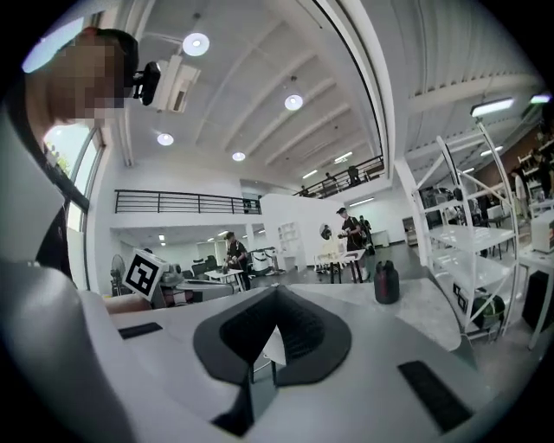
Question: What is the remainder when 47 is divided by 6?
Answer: Five

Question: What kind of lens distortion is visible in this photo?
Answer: Fisheye distortion

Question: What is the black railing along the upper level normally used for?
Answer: It keeps people from falling off the edge.

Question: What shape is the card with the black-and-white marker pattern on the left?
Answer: Square

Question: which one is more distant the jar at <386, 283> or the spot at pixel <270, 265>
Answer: spot at pixel <270, 265>

